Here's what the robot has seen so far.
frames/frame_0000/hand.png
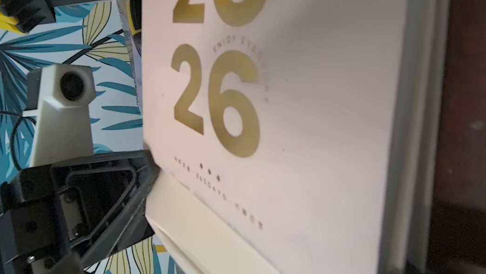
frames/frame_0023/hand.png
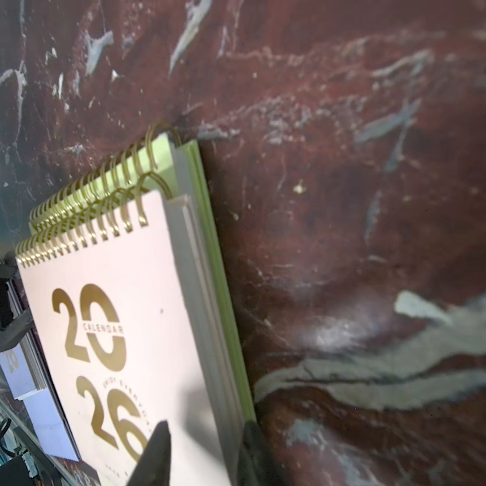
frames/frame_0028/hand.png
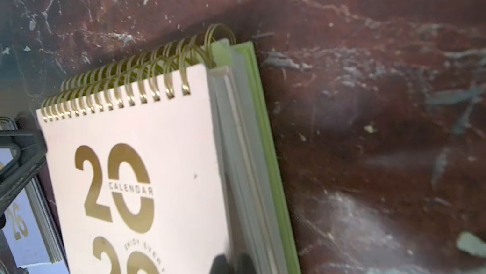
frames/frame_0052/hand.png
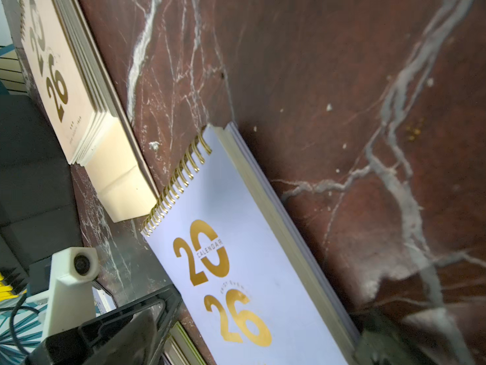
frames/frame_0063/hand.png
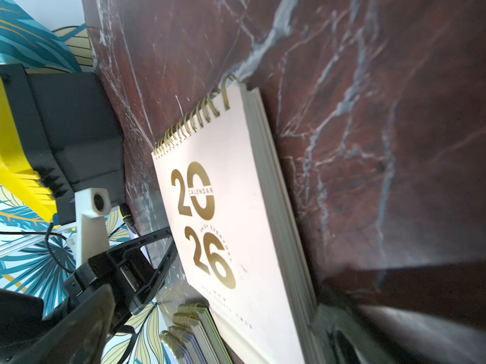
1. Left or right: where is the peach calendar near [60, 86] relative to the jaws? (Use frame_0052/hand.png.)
Left
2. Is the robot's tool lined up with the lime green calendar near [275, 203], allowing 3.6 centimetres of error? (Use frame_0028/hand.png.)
Yes
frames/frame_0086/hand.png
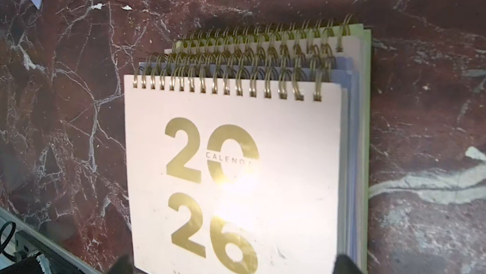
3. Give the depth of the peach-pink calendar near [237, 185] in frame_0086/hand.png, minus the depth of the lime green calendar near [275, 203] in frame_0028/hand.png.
5.7 centimetres
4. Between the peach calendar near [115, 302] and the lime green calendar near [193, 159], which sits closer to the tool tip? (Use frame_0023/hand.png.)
The peach calendar
